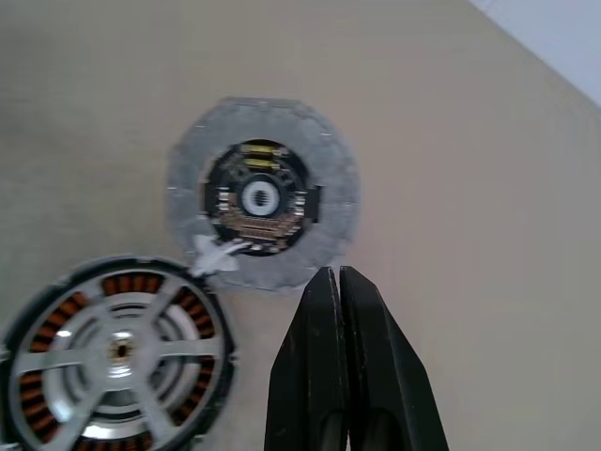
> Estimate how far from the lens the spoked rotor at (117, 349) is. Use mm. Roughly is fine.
156 mm
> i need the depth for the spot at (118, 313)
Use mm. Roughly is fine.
164 mm
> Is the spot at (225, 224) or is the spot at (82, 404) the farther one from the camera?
The spot at (225, 224)
